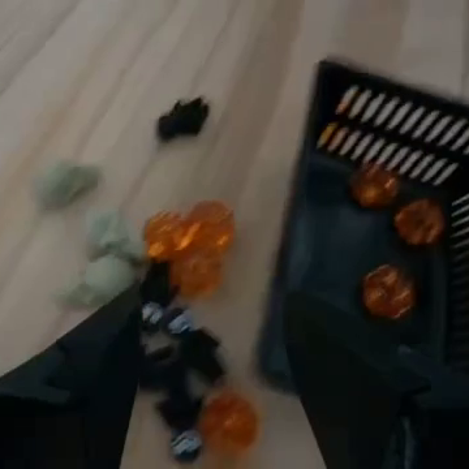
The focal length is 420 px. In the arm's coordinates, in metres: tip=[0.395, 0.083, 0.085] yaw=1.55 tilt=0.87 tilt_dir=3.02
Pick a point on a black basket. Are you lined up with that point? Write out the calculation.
Black basket: pixel (465, 156)
Going straight down, the gripper lands at: (188, 375)
Error right in the picture ≈ 0.143 m
Error up in the picture ≈ 0.107 m
Picture right, in the arm's axes = (cos(yaw), sin(yaw)) = (cos(1.55), sin(1.55)) = (0.021, 1.000)
Picture up, in the arm's axes = (-sin(yaw), cos(yaw)) = (-1.000, 0.021)
Move = error right × picture right + error up × picture up = 0.143 × (0.021, 1.000) + 0.107 × (-1.000, 0.021) = (-0.104, 0.145) m
Target = tip + move = (0.395, 0.083) + (-0.104, 0.145) = (0.291, 0.228) m
Distance to move = √((-0.104)² + 0.145²) = 0.178 m
Lined up (within 0.02 m)? 0.178 ≥ 0.02, so no
